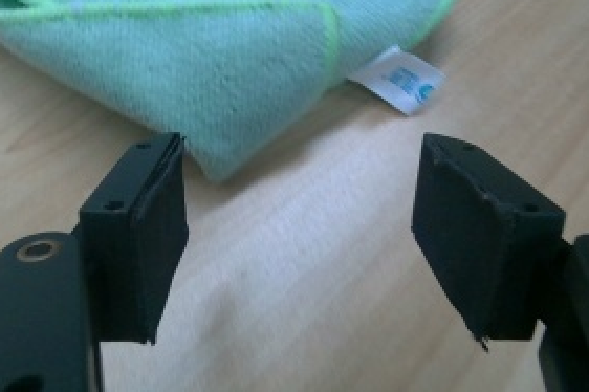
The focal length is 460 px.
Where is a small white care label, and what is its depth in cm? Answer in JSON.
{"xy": [397, 74], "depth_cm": 18.2}
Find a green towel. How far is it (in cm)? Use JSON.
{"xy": [200, 22], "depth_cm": 15.3}
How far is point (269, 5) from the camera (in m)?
0.15
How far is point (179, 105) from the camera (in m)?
0.15
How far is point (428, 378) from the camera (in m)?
0.14
